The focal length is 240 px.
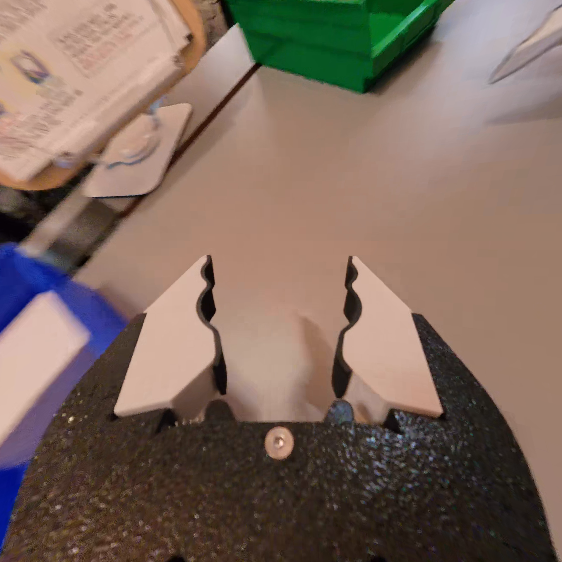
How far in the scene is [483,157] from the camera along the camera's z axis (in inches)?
10.41

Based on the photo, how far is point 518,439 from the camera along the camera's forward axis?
0.17 meters

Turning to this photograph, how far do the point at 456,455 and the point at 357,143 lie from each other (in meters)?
0.36

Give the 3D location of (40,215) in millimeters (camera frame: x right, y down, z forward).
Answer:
(-1793, -487, 1756)

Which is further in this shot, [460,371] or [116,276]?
[116,276]

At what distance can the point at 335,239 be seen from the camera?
0.27m

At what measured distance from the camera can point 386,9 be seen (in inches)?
16.04

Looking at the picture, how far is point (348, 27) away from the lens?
0.29m

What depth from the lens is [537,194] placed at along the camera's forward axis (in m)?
0.23

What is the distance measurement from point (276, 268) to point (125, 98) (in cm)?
29.5

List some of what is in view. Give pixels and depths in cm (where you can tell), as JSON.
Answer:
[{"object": "tabletop", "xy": [334, 182], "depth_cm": 30.4}, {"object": "cardboard box", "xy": [76, 70], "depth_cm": 27.7}, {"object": "blue bin", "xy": [88, 307]}, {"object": "green bin", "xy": [319, 42], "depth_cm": 33.4}]

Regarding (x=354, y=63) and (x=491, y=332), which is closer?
(x=491, y=332)

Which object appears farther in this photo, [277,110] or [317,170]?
[277,110]

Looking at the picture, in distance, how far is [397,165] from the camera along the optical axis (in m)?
0.29

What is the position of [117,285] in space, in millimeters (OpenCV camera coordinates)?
(-230, 6, 331)

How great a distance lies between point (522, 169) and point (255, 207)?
0.30 meters

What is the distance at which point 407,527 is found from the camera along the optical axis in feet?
0.13

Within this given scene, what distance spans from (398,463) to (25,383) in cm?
34.4
